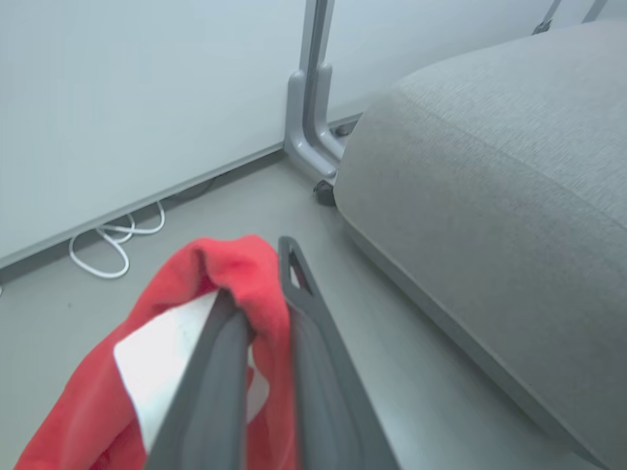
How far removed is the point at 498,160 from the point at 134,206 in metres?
0.593

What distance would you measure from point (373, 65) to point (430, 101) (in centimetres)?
45.9

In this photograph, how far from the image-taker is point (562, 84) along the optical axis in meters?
0.412

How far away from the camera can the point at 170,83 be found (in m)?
0.479

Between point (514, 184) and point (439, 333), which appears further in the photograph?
point (439, 333)

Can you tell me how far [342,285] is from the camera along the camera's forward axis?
0.623 metres

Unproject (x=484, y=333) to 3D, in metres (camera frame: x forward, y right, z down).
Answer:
(0.436, 0.219, 0.127)

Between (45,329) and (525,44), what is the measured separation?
0.931 meters

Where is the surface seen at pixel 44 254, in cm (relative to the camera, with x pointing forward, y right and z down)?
(57.3, -53.7, 4.0)

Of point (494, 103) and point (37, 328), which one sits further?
point (37, 328)

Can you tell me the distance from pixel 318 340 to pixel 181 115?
1.869 ft

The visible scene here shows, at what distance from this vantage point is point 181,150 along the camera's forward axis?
0.579 metres

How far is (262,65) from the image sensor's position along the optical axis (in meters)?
0.579

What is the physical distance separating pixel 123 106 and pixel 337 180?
1.216 ft

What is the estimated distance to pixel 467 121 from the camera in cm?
38.3

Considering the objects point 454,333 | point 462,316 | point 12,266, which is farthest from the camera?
point 12,266

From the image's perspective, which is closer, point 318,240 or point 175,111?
point 175,111

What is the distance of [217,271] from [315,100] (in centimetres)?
72.3

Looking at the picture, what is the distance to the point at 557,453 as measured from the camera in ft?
1.587

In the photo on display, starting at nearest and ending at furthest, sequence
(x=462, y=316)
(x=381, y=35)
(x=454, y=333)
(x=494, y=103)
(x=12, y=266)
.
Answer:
(x=494, y=103) → (x=462, y=316) → (x=454, y=333) → (x=12, y=266) → (x=381, y=35)

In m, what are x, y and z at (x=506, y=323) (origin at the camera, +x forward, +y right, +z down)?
(0.401, 0.227, 0.105)

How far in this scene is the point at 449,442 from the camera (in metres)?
0.479

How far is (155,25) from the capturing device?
412 mm
